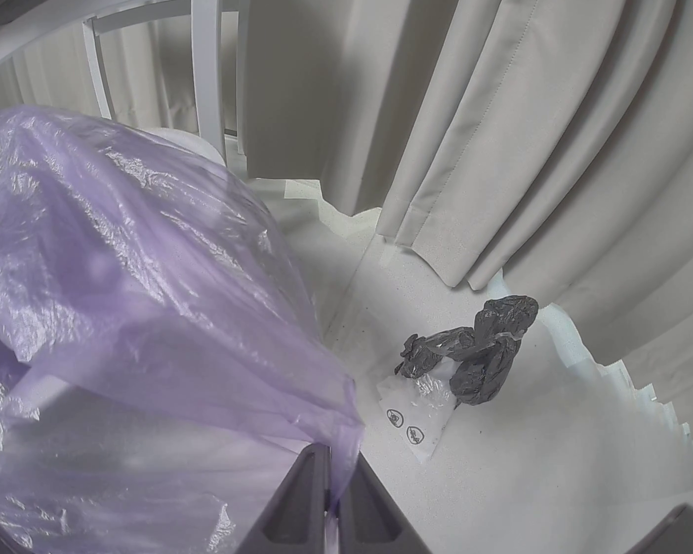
Query: Report the depth value at the point at (519, 393).
Result: about 35.5 cm
Query: How far apart, point to point, are the point at (430, 296) and the point at (255, 114)?
Result: about 44.7 cm
Query: Estimate the distance between the camera and the point at (414, 204).
Result: about 39.0 cm
Query: What depth does the camera see the point at (266, 124) at?
Result: about 42.8 cm
Query: How far off is the point at (414, 204) from the point at (519, 393)?
Result: about 35.6 cm
Query: Camera-wise, the point at (533, 452) or the point at (339, 229), which is closer?
Result: the point at (533, 452)
Query: Under 90 cm from the camera, the point at (430, 296)? True or false?
Result: true
Query: What is the depth value of the point at (255, 114)?
Result: about 41.0 cm
